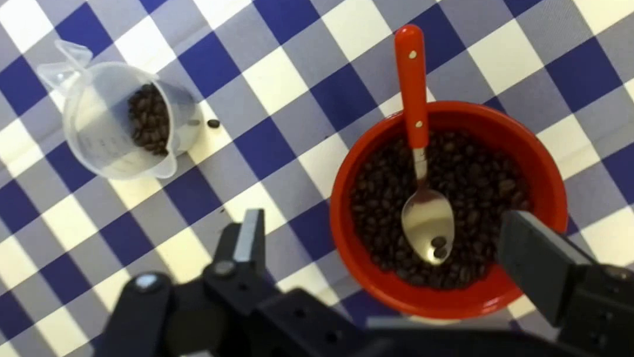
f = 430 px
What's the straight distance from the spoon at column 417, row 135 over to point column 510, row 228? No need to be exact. 6 inches
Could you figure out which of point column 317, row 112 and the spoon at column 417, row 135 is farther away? point column 317, row 112
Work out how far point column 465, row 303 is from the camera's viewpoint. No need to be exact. 13 inches
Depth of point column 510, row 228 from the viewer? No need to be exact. 6 inches
